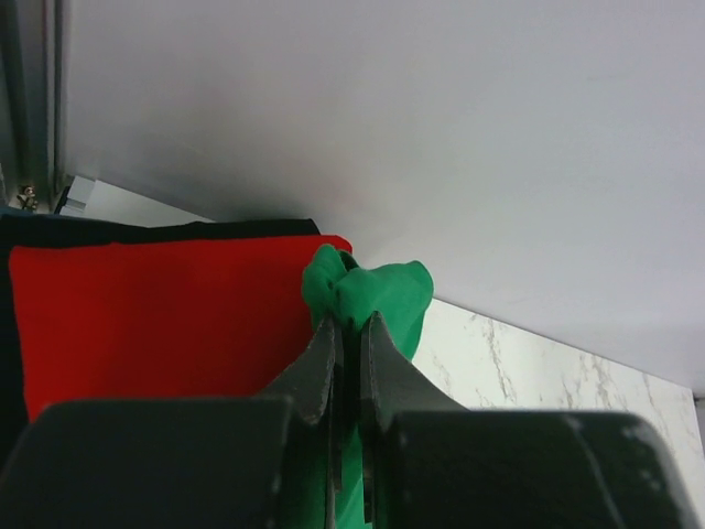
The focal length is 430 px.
Find out if pixel x=136, y=366 is farther than 400 mm from the camera
True or false?
False
Find out if pixel x=306, y=456 is farther than 32 mm from the camera
True or false?
True
Find out if pixel x=269, y=355 is farther than 400 mm from the camera
True or false?
False
Find out if pixel x=226, y=88 is farther than 300 mm from the camera
True or false?
False
Find out if pixel x=120, y=29 is farther than 500 mm from the camera
True or false?
False
